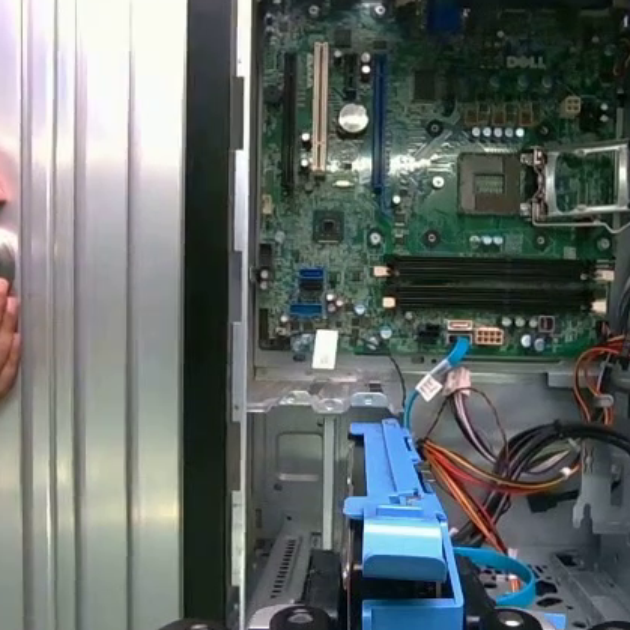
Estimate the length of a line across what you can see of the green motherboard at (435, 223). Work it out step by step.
Actual size ≈ 22.4 cm
Edge pixels: (432, 354), (441, 30)
Size in the image = √((441 − 432)² + (354 − 30)²) = 324 px
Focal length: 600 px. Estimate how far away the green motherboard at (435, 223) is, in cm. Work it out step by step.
Distance from the camera = focal length × actual size ÷ size in the image = 600 × 22.4 ÷ 324 = 41.5 cm
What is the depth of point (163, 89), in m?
0.424
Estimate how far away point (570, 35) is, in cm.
40.4
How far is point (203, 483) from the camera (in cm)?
26.4
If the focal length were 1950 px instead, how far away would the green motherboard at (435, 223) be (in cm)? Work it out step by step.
Distance from the camera = focal length × actual size ÷ size in the image = 1950 × 22.4 ÷ 324 = 134.8 cm
